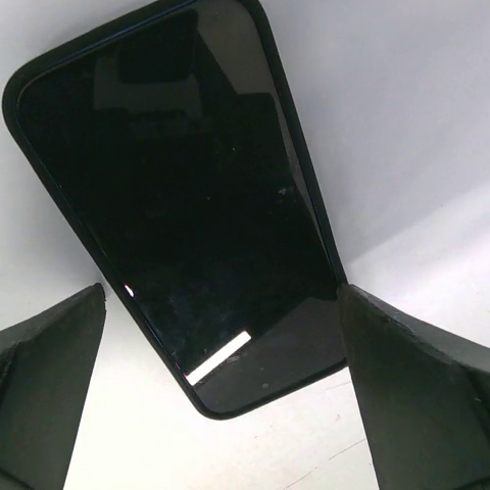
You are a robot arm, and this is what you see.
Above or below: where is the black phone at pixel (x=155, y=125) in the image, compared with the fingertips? above
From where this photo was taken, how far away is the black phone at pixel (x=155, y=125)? 11.8 centimeters
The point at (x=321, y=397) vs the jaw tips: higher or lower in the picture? lower
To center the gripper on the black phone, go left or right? left
